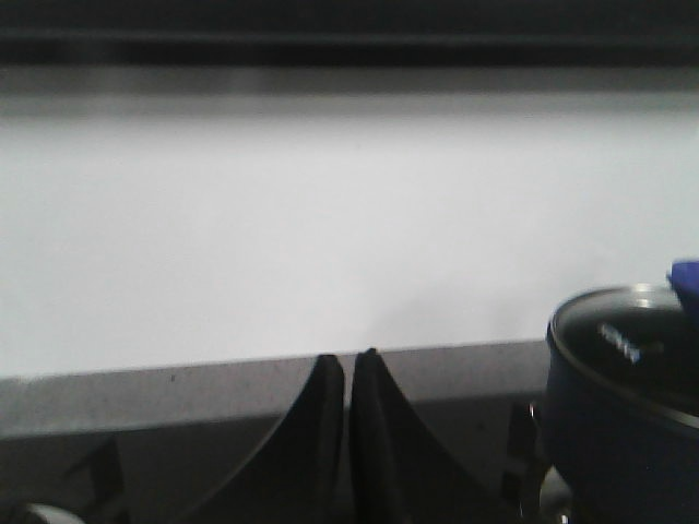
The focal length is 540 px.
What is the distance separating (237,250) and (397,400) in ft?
1.41

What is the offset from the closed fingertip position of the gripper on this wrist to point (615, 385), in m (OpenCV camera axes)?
(0.133, 0.040, 0.154)

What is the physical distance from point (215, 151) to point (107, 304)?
17.8 cm

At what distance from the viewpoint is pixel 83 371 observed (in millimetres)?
529

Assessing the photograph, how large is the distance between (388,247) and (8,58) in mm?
343

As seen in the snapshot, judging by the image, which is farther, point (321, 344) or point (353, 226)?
point (321, 344)

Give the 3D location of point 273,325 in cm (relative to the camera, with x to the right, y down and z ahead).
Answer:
(-7.7, 8.7, 54.4)

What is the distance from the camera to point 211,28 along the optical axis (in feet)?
1.27

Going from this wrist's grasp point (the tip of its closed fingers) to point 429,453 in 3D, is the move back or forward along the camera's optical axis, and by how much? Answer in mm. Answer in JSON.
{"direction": "back", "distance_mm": 41}

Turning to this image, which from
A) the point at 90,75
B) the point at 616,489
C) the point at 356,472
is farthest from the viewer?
the point at 90,75

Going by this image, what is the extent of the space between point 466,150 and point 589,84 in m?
0.13

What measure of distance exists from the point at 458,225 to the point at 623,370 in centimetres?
26.8

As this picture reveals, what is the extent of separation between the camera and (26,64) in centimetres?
39.1

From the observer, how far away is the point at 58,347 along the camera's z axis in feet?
1.69

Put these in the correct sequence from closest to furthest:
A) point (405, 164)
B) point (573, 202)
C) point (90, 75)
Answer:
point (90, 75) → point (405, 164) → point (573, 202)

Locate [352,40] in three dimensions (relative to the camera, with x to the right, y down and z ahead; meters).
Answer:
(0.002, -0.148, 0.400)

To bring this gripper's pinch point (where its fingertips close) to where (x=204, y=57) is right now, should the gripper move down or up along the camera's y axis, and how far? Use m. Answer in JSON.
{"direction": "up", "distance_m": 0.167}

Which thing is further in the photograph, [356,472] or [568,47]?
[568,47]

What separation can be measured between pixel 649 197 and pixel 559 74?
170 millimetres

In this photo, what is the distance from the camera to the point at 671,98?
53.2 centimetres

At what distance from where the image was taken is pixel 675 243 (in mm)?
588

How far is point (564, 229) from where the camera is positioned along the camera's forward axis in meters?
0.56

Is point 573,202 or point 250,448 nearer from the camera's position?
point 250,448

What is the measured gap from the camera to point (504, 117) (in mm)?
509

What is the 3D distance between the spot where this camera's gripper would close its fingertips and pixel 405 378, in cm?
42.9

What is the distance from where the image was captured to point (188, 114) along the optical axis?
0.46 m

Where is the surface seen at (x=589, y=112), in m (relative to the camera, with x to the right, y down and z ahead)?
(0.230, -0.123, 0.522)
